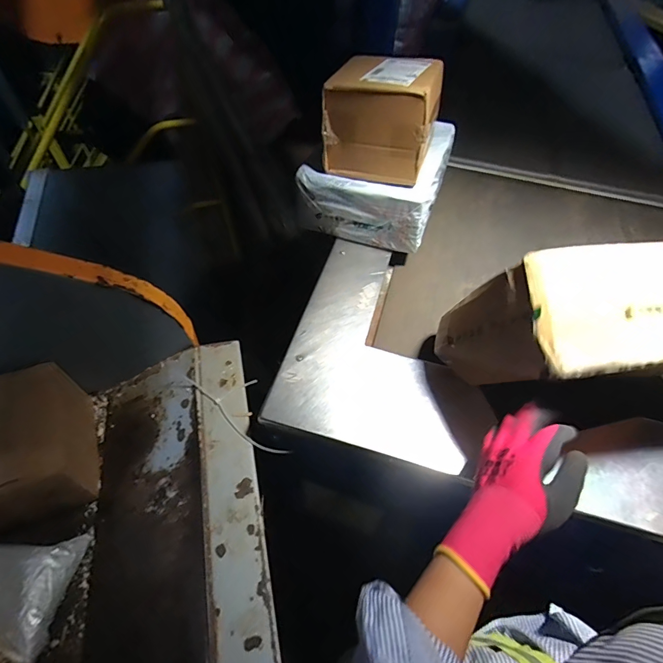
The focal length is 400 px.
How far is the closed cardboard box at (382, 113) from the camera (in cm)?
65.3
